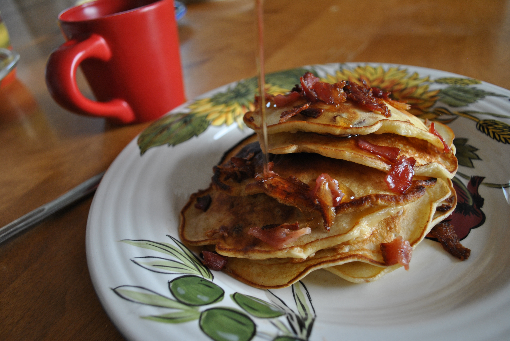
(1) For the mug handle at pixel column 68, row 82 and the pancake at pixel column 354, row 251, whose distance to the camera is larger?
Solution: mug handle
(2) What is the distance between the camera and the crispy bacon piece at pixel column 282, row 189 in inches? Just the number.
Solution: 7.4
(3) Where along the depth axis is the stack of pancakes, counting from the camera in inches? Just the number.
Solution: 7.4
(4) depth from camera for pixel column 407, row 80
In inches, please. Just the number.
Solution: 11.3
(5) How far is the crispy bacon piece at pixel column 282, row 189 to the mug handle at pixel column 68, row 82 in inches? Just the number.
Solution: 7.1
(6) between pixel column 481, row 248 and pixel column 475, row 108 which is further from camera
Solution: pixel column 475, row 108
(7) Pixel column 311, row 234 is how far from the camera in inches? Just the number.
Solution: 7.2
